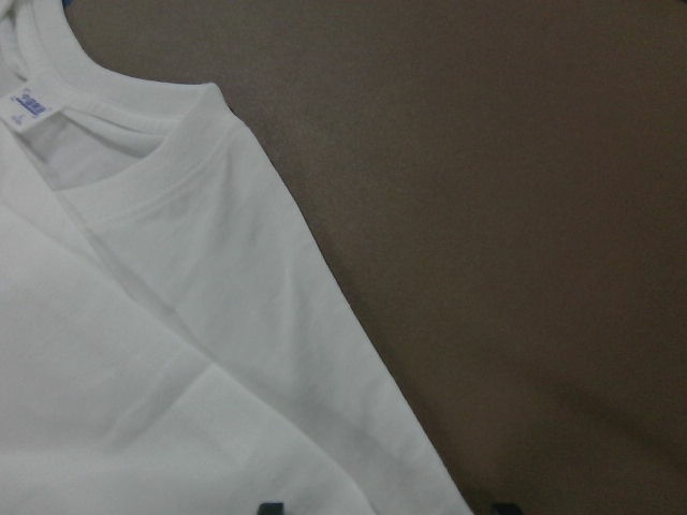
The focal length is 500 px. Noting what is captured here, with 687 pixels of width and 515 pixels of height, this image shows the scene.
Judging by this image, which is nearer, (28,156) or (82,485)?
(82,485)

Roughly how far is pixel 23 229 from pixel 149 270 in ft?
0.223

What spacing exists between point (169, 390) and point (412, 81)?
155mm

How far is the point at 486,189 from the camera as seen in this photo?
0.185 meters

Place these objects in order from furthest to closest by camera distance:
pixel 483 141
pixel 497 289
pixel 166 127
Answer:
pixel 166 127
pixel 483 141
pixel 497 289

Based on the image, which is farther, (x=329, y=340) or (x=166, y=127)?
(x=166, y=127)

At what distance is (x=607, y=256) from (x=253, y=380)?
12.9 cm

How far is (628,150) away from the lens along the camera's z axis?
0.179 m

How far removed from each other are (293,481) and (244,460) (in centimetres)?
1.8

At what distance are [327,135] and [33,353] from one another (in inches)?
5.78

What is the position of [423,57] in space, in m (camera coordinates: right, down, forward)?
(0.033, -0.084, 0.211)

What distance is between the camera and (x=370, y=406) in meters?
0.166

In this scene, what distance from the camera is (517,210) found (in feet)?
0.591

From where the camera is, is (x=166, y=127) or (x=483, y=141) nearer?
(x=483, y=141)

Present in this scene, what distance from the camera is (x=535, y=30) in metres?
0.204

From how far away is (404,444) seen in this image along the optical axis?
0.523 ft

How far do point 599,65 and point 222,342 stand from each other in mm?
179

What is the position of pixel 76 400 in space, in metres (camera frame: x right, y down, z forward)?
(-0.101, 0.055, 0.186)

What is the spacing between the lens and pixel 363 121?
8.09 inches

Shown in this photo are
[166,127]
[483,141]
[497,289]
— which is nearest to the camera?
[497,289]

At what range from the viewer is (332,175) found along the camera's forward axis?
0.200 metres

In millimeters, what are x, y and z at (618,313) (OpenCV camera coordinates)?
(89, 19, 162)

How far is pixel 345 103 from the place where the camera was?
21.0 cm
